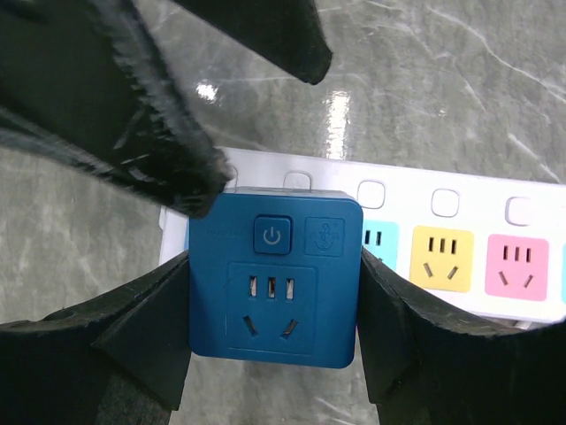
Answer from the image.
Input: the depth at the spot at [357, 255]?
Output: Maybe 115mm.
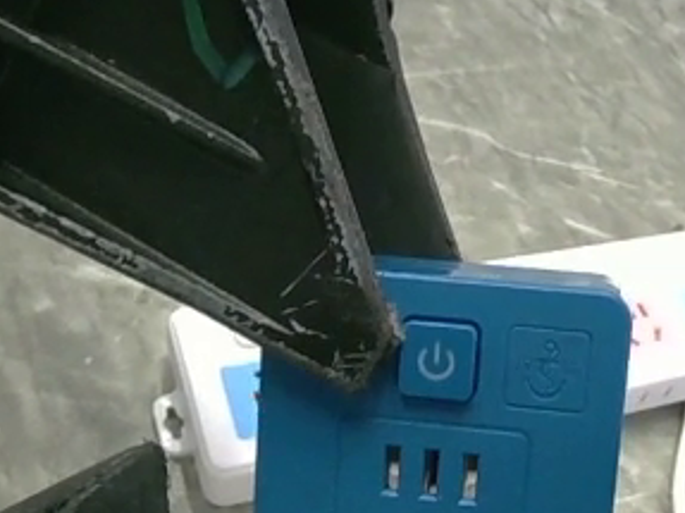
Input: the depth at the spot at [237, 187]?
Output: Maybe 148mm.
